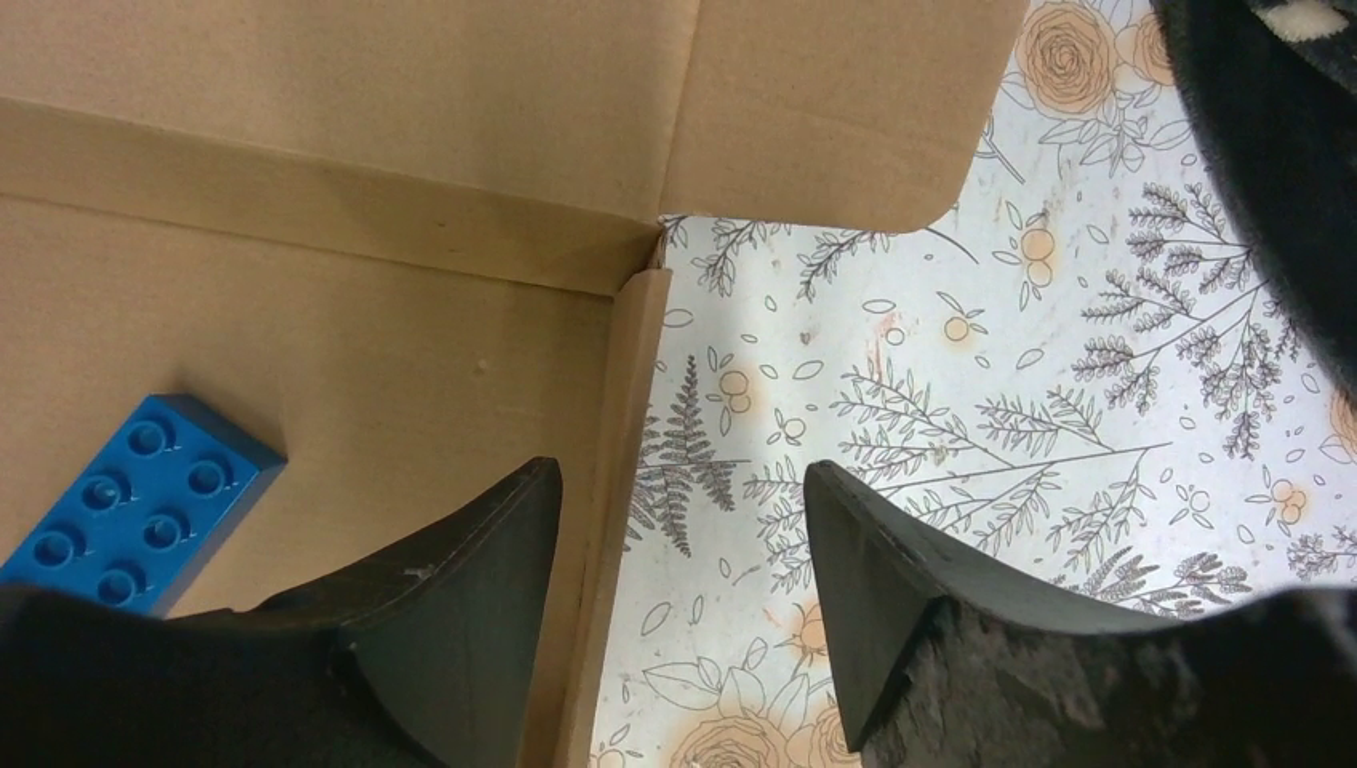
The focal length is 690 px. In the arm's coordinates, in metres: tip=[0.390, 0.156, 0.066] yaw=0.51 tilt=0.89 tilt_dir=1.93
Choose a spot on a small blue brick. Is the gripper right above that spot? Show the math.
Small blue brick: pixel (138, 524)
Where the gripper would land: (645, 452)
Offset right in the image ≈ -0.128 m
Offset up in the image ≈ -0.013 m
Image right, in the arm's axes = (cos(yaw), sin(yaw)) = (cos(0.51), sin(0.51)) = (0.873, 0.488)
Image up, in the arm's axes = (-sin(yaw), cos(yaw)) = (-0.488, 0.873)
Move = offset right × image right + offset up × image up = -0.128 × (0.873, 0.488) + (-0.013) × (-0.488, 0.873) = (-0.105, -0.074) m
Target = tip + move = (0.390, 0.156) + (-0.105, -0.074) = (0.285, 0.082) m
Length of the move = √((-0.105)² + (-0.074)²) = 0.128 m
Lined up (within 0.02 m)? 0.128 ≥ 0.02, so no
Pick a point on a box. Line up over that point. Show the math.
Box: pixel (421, 356)
Where the gripper would land: (645, 452)
Offset right in the image ≈ -0.065 m
Offset up in the image ≈ 0.029 m
Image right, in the arm's axes = (cos(yaw), sin(yaw)) = (cos(0.51), sin(0.51)) = (0.873, 0.488)
Image up, in the arm's axes = (-sin(yaw), cos(yaw)) = (-0.488, 0.873)
Move = offset right × image right + offset up × image up = -0.065 × (0.873, 0.488) + 0.029 × (-0.488, 0.873) = (-0.071, -0.006) m
Target = tip + move = (0.390, 0.156) + (-0.071, -0.006) = (0.319, 0.150) m
Length of the move = √((-0.071)² + (-0.006)²) = 0.071 m
Lined up to begin with (within 0.02 m)? 0.071 ≥ 0.02, so no
